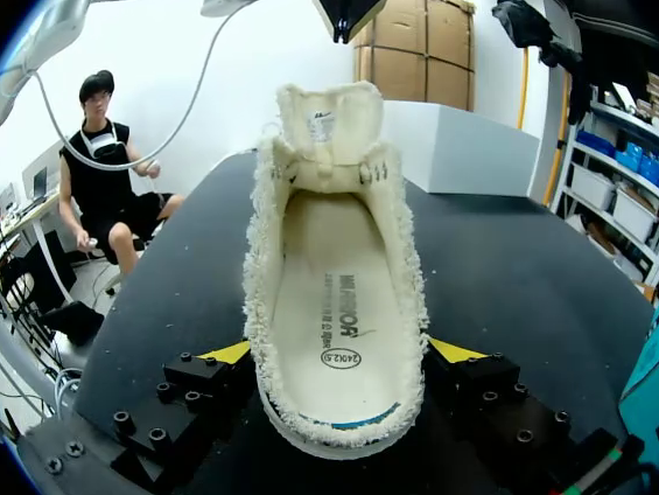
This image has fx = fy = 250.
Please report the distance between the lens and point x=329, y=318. About 119 millimetres.
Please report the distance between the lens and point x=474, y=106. About 1260 millimetres.
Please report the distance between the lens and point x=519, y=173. About 373 millimetres.
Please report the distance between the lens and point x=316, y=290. About 132 millimetres.
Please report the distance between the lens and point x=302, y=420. About 70 millimetres.
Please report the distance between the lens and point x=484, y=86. About 1116 millimetres.
